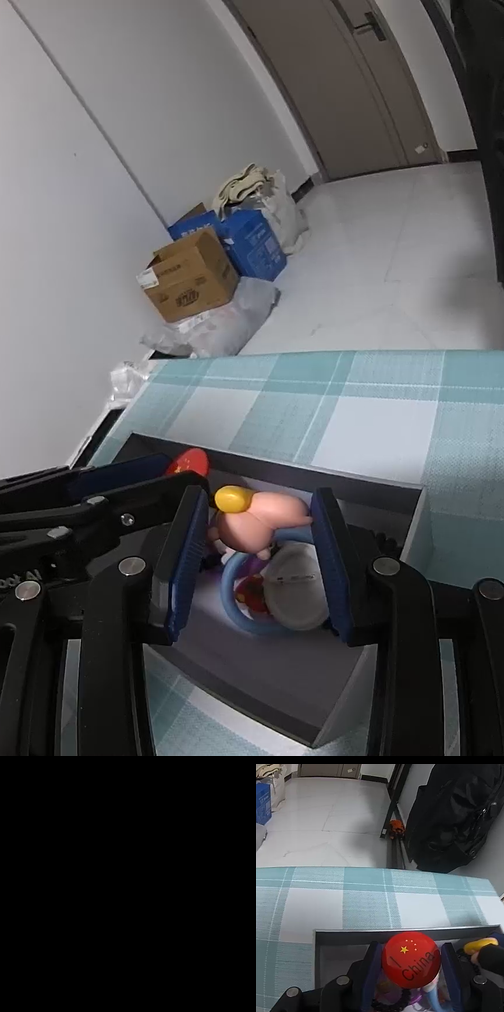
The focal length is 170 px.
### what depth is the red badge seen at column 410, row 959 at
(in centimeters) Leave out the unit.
10.5

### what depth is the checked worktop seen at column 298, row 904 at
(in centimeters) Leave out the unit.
19.3

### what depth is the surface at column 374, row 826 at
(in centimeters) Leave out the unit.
117.6

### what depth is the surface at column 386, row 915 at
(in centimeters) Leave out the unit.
21.0

